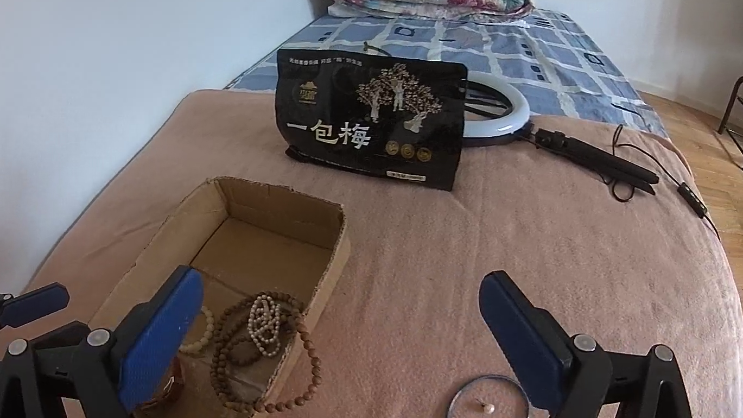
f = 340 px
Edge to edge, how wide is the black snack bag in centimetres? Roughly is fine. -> The true width of the black snack bag is 14 cm.
